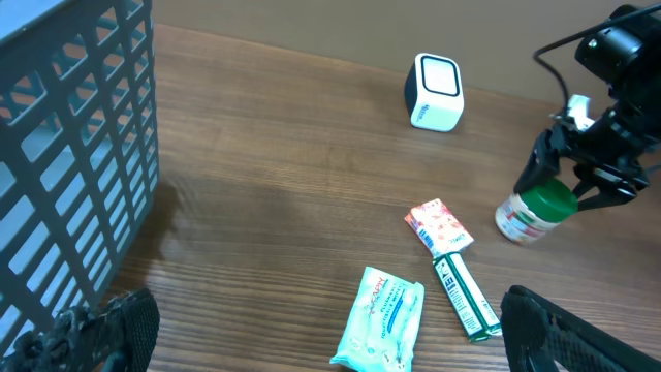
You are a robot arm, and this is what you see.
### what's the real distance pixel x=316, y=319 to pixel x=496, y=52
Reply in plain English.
A string stretched from pixel x=316, y=319 to pixel x=496, y=52 would measure 0.661 metres.

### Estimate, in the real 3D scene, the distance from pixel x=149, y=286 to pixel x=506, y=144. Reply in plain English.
The estimated distance from pixel x=506, y=144 to pixel x=149, y=286 is 0.632 metres.

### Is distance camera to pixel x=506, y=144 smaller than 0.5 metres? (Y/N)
N

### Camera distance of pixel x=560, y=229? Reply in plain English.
Pixel x=560, y=229 has a depth from the camera of 0.517 metres.

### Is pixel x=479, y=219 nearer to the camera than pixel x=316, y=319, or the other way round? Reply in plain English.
Of pixel x=479, y=219 and pixel x=316, y=319, the one nearer the lens is pixel x=316, y=319.

